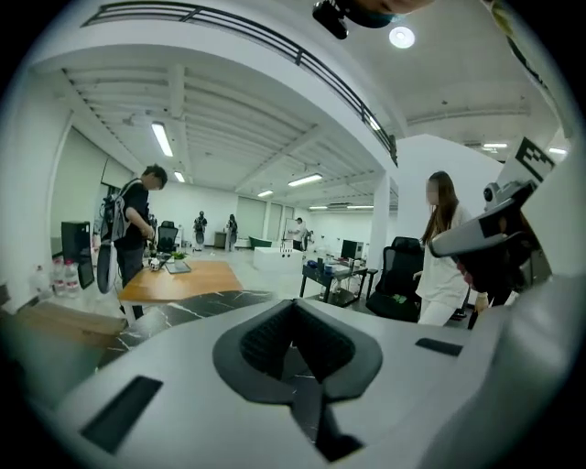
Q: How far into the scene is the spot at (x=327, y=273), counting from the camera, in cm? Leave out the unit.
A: 172.4
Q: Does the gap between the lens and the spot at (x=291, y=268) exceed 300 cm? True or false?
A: True.
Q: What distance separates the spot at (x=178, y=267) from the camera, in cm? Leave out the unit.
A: 125.5
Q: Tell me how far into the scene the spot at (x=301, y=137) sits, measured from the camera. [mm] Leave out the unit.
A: 2153
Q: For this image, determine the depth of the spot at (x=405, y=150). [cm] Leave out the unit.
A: 263.1
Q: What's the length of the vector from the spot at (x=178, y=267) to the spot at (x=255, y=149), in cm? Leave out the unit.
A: 271.1
